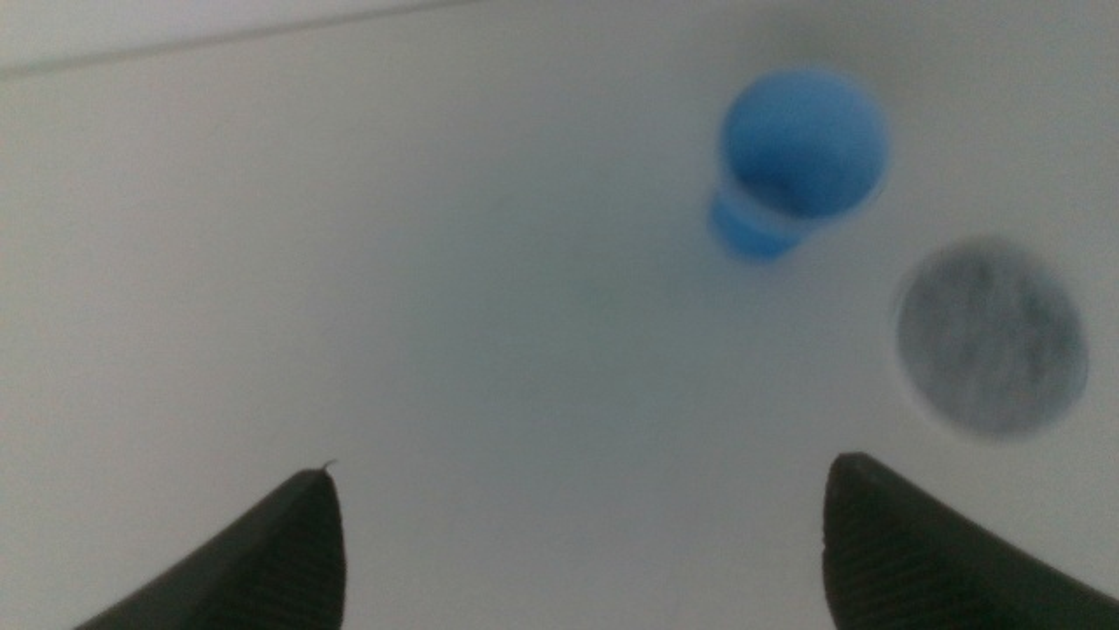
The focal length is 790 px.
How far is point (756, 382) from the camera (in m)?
0.371
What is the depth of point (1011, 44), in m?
0.408
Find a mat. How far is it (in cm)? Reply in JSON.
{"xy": [992, 338], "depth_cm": 36.9}
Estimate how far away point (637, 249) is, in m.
0.390
